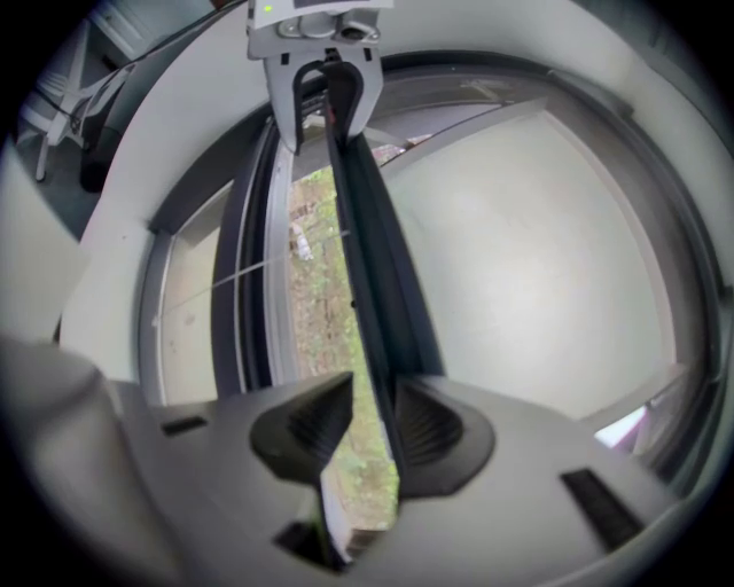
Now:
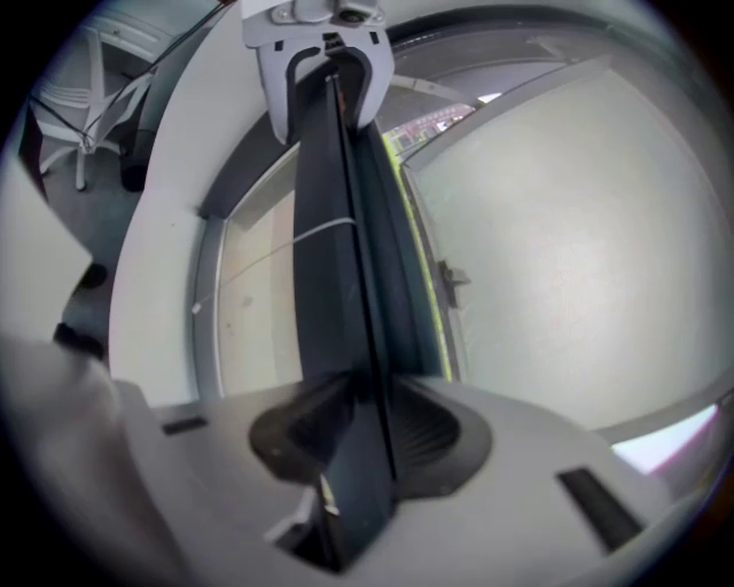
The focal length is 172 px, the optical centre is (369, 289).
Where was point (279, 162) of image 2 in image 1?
[229, 185]
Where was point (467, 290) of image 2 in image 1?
hidden
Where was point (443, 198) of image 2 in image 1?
hidden
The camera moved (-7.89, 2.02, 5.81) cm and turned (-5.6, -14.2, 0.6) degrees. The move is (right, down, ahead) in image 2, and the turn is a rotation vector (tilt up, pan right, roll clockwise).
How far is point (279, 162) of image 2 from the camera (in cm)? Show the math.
Same point in image 1: (229, 185)
Lens distortion: too large to triangulate
Depth ≈ 41.6 cm
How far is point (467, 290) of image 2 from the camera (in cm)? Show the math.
Same point in image 1: hidden, so can't triangulate
Depth ≈ 36.5 cm
